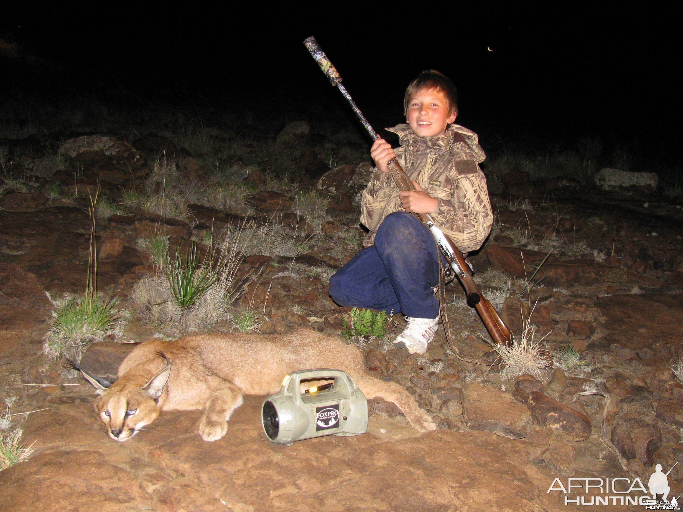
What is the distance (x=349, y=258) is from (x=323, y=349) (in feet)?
8.65

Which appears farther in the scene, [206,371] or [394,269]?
[394,269]

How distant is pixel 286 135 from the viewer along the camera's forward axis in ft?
39.5

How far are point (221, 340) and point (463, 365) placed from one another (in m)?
1.88

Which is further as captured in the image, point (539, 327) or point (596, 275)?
point (596, 275)

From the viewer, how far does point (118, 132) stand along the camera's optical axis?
10.3 meters

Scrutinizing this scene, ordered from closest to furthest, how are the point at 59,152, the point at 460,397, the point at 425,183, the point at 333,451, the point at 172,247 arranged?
the point at 333,451 < the point at 460,397 < the point at 425,183 < the point at 172,247 < the point at 59,152

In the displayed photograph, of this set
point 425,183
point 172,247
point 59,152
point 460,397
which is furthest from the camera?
point 59,152

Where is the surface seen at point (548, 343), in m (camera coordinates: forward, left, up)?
(4.23, -1.78, -0.76)

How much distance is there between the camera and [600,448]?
9.99ft

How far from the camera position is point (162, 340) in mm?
3805

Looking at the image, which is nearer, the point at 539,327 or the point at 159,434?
the point at 159,434

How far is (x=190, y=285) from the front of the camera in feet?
13.2

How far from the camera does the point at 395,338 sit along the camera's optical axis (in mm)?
4191

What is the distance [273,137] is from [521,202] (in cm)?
665

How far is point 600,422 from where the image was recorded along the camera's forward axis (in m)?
3.28

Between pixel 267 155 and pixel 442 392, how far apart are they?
7.88 meters

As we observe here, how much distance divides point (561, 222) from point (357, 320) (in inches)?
184

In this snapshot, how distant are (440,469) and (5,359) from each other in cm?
291

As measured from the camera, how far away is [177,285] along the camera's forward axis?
407 cm

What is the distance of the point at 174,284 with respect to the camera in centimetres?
409

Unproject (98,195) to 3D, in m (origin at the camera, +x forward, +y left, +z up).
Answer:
(6.28, 3.10, 0.77)

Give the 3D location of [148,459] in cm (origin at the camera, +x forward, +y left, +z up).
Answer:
(262, 102, -108)
